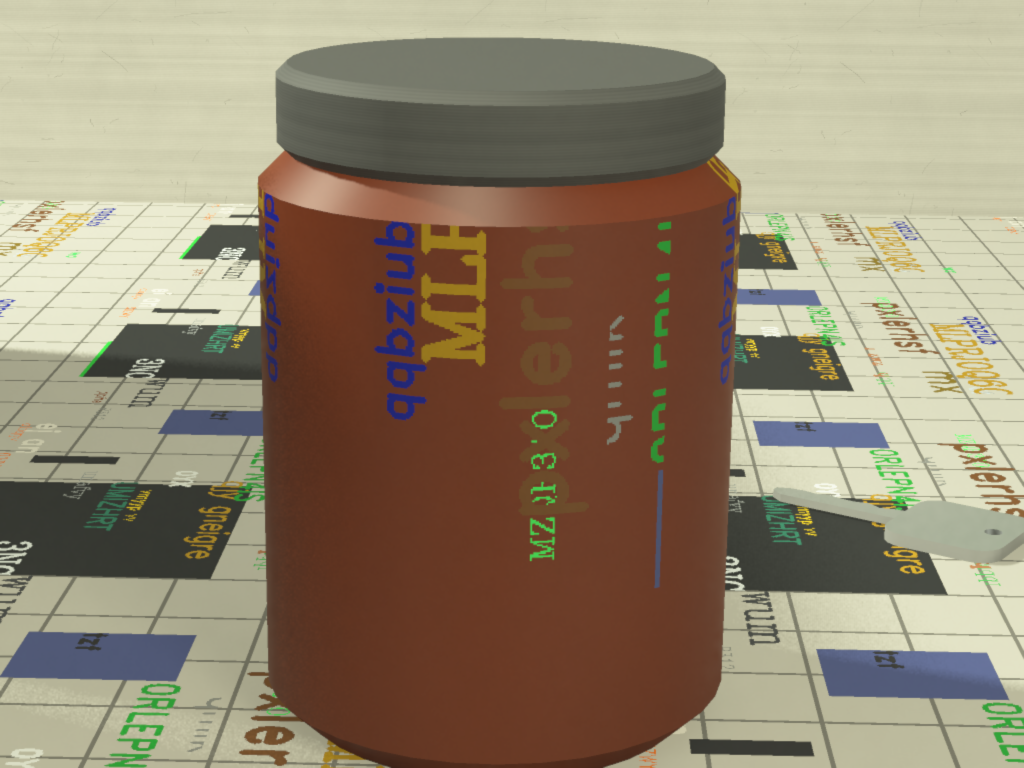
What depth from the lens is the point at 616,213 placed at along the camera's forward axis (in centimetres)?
32.7

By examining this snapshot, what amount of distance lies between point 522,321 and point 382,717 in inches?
2.85

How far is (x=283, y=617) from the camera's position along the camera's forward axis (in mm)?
362

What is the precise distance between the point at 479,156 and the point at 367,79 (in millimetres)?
24

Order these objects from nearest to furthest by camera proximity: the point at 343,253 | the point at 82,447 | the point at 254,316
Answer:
the point at 343,253
the point at 82,447
the point at 254,316

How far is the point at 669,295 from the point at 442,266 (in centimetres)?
3.8

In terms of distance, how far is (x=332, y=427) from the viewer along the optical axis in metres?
0.340

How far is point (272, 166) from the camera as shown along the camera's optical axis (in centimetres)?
35.6

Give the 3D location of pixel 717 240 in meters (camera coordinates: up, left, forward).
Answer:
(0.023, -0.033, 0.343)

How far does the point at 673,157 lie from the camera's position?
0.334 metres

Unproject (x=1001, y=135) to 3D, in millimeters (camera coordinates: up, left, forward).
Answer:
(97, -191, 822)

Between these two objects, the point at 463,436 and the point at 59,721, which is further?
the point at 59,721

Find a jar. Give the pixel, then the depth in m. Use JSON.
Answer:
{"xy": [497, 397], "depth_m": 0.329}

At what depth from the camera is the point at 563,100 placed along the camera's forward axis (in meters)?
0.322

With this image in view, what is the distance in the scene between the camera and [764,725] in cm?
37.6

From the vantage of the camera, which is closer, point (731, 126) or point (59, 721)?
point (59, 721)

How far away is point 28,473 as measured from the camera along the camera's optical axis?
20.00 inches

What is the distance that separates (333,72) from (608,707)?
113 millimetres
